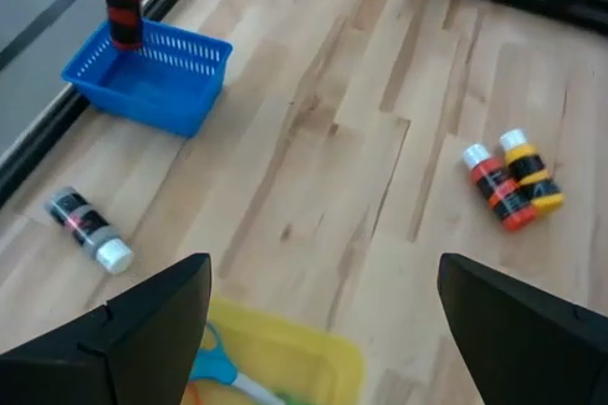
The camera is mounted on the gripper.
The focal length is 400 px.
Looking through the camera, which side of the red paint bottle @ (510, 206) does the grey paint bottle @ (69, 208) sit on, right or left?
Left.
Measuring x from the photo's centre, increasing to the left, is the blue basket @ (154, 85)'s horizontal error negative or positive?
Positive.
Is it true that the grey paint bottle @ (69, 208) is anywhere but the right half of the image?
Yes.
